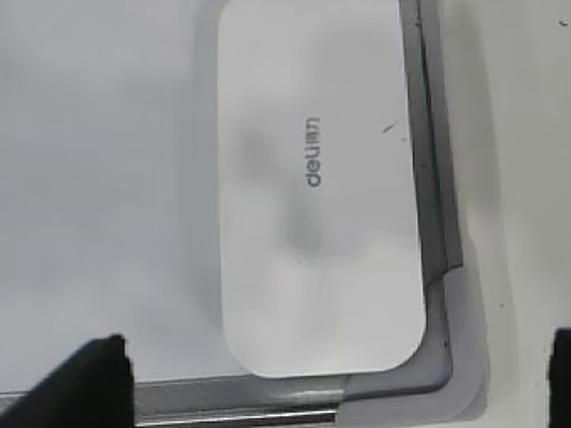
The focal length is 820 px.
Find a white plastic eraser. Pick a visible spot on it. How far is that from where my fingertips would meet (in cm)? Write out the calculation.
Where the fingertips would meet: at (336, 388), depth ≈ 12.1 cm
White plastic eraser: at (319, 216), depth ≈ 24.7 cm
Forward = object depth − fingertip depth = 24.7 − 12.1 = 12.6 cm
Right of the fingertips ≈ -0.6 cm
Down from the fingertips ≈ -2.5 cm
Total distance = √(forward² + right² + down²) = √(12.6² + (-0.6)² + (-2.5)²) = 12.9 cm
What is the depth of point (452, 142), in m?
0.291
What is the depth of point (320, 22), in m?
0.270
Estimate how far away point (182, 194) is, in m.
0.289
